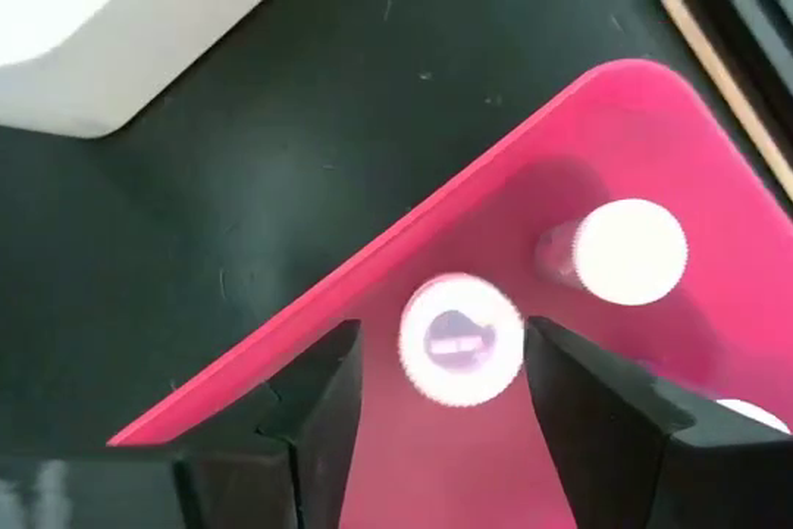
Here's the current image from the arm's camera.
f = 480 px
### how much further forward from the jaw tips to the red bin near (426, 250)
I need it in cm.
roughly 6.6 centimeters

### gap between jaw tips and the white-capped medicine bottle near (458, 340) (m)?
roughly 0.005 meters

